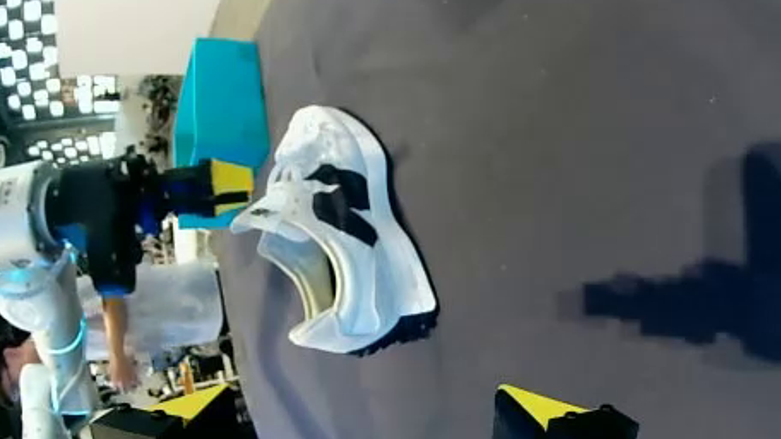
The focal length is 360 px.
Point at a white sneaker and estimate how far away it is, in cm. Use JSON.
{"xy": [333, 234], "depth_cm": 30.4}
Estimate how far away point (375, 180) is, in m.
0.34
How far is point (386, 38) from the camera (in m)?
0.33
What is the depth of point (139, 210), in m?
0.27
